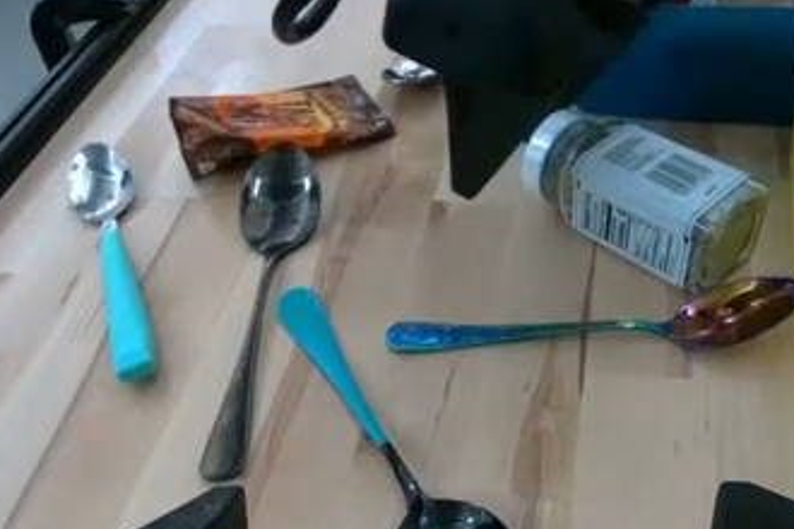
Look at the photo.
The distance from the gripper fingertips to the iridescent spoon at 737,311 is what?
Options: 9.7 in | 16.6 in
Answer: 9.7 in
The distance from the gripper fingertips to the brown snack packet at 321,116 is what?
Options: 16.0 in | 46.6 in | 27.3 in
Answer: 16.0 in
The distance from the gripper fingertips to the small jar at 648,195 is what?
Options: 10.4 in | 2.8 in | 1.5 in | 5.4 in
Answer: 10.4 in
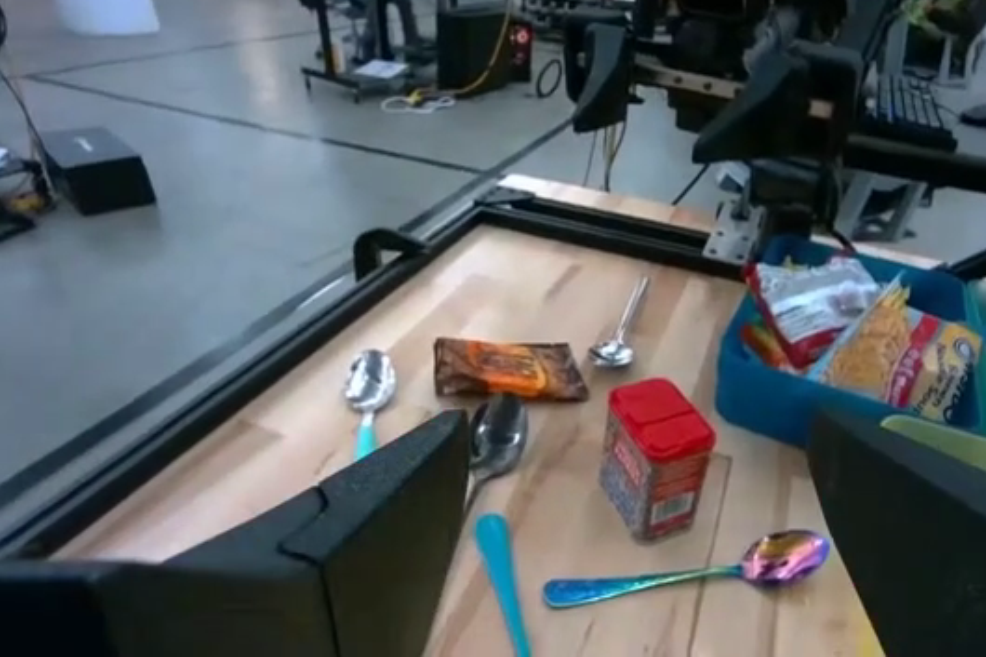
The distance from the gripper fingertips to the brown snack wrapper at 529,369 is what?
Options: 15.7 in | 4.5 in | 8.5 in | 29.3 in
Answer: 15.7 in
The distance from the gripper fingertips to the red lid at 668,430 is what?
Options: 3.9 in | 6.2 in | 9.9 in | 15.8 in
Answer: 9.9 in
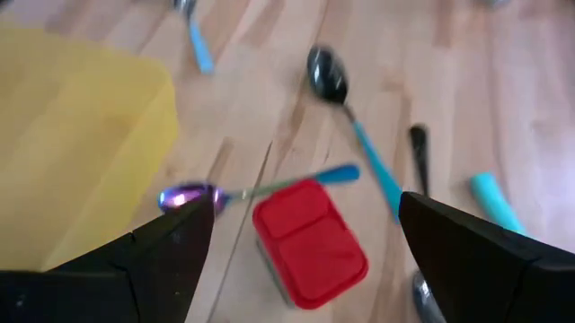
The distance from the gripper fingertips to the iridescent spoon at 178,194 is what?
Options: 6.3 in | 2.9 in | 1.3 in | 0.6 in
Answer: 6.3 in
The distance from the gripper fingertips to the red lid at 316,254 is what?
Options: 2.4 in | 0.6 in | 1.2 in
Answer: 2.4 in
